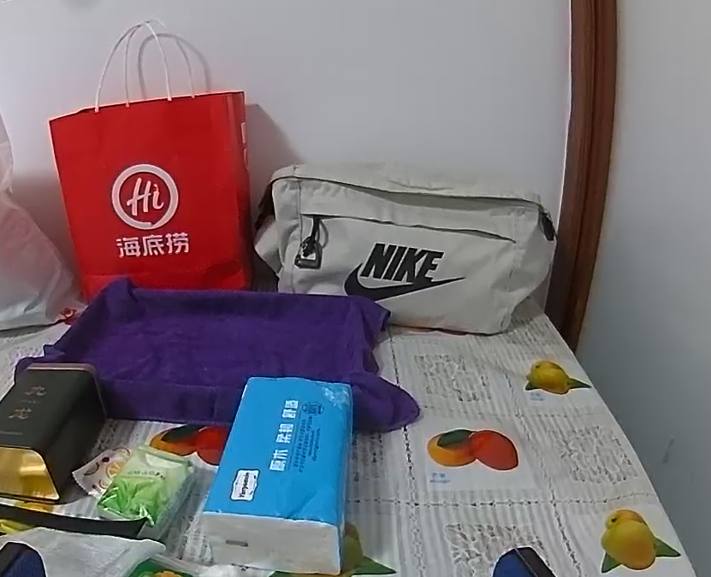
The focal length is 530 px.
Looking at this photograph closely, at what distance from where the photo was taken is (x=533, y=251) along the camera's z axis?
66.4 centimetres

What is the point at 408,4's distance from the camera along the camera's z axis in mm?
671

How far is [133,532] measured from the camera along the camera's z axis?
0.310m

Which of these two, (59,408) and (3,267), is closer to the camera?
(59,408)

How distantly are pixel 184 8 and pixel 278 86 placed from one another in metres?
0.177

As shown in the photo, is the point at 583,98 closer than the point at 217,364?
No

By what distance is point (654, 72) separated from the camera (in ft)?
1.914

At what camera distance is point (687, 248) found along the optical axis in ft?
1.832

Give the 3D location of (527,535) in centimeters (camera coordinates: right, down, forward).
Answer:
(13.9, 18.1, 35.9)

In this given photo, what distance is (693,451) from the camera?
52.1 centimetres

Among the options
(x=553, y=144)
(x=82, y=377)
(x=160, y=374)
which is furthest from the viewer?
(x=553, y=144)

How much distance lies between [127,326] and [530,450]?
19.26 inches

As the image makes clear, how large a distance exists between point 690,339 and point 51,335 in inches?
31.67

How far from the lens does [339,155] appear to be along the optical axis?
0.746 m

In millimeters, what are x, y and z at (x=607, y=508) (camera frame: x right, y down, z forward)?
(222, 172, 386)

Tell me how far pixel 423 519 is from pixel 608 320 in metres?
0.521

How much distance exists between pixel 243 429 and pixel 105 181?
15.80 inches

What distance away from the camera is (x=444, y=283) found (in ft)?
2.058

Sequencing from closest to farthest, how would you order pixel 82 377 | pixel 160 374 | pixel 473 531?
pixel 473 531 < pixel 82 377 < pixel 160 374

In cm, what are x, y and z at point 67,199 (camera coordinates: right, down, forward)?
(-36.2, -13.0, 60.3)

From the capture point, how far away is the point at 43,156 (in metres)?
0.679

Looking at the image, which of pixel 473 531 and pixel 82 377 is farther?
pixel 82 377

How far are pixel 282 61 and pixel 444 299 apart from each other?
38.9 centimetres
